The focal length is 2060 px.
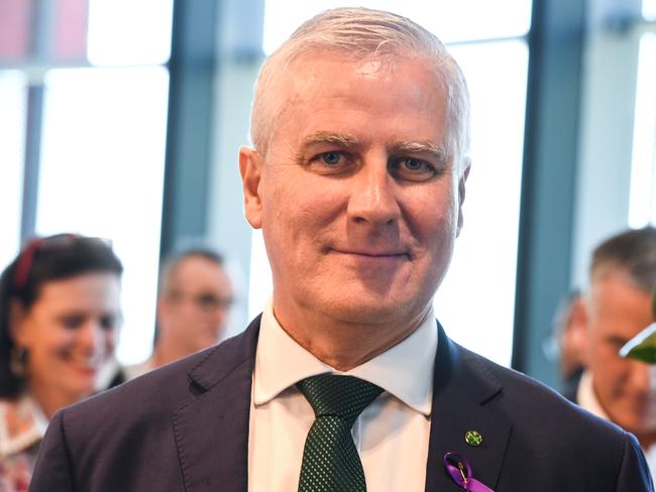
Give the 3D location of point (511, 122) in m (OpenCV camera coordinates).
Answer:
(1.06, -0.72, 11.92)

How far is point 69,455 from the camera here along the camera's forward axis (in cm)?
365

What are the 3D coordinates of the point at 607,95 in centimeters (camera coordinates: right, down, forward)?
(160, -86, 1178)

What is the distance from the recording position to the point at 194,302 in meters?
9.65

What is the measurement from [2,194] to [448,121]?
11563 mm

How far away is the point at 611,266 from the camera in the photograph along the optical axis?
5.96 metres

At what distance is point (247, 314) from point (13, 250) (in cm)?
255

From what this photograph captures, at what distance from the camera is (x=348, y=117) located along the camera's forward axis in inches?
137

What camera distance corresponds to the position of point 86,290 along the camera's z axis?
672cm

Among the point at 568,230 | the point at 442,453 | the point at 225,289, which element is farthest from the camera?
the point at 568,230

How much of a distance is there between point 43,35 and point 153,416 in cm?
1154

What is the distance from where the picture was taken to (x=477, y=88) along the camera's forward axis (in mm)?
11947

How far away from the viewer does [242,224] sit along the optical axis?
1400cm

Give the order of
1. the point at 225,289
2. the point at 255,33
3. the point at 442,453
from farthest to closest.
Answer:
1. the point at 255,33
2. the point at 225,289
3. the point at 442,453

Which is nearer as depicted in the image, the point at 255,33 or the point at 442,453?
the point at 442,453

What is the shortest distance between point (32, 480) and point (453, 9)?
908cm

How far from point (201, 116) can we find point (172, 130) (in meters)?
0.24

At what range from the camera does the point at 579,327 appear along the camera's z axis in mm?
6756

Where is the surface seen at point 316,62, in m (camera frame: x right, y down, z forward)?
(-0.02, -0.32, 3.60)

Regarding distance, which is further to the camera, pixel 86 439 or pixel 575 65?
pixel 575 65

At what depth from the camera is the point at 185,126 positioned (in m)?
13.8

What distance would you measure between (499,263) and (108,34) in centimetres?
395
